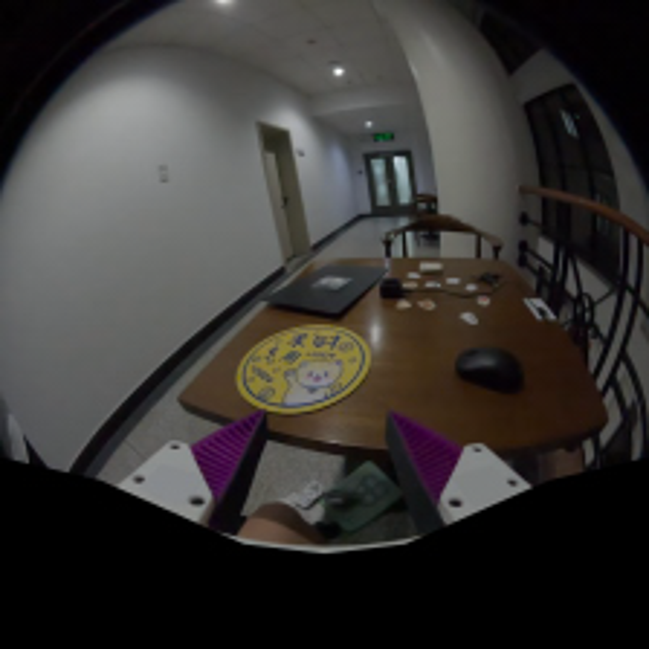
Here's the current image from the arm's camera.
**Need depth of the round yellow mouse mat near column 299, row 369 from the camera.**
Its depth is about 15.5in.

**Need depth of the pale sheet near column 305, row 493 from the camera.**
Its depth is about 34.7in.

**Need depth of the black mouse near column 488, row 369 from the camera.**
Its depth is about 11.2in.

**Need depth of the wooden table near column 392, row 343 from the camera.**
Its depth is about 16.5in.

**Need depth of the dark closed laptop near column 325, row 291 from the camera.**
Its depth is about 24.9in.

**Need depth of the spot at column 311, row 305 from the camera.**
Its depth is about 22.1in.

